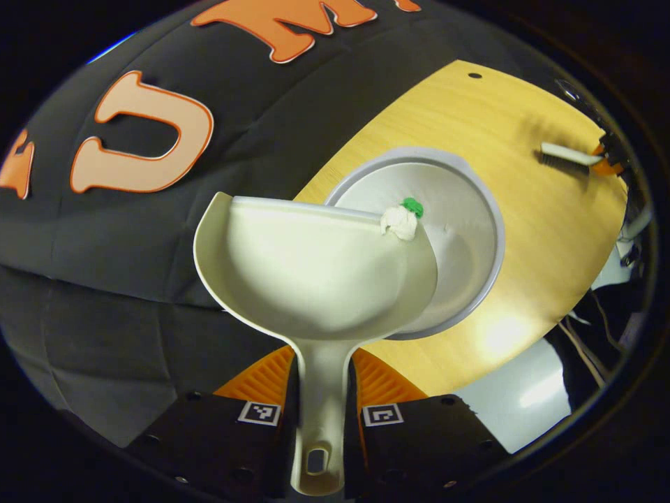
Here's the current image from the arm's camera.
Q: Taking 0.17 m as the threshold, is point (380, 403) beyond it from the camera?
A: no
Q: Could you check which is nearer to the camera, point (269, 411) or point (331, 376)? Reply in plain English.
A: Point (269, 411), it seems.
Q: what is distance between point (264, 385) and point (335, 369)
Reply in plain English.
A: Straight line: 0.037 m.
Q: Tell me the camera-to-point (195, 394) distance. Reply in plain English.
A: I'd estimate 0.058 m.
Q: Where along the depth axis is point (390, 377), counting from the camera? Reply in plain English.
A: About 0.091 m from the camera.
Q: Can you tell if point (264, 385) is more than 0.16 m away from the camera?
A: no
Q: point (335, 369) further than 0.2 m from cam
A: no
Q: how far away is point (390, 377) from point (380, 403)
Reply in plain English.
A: Roughly 0.021 m in a straight line.
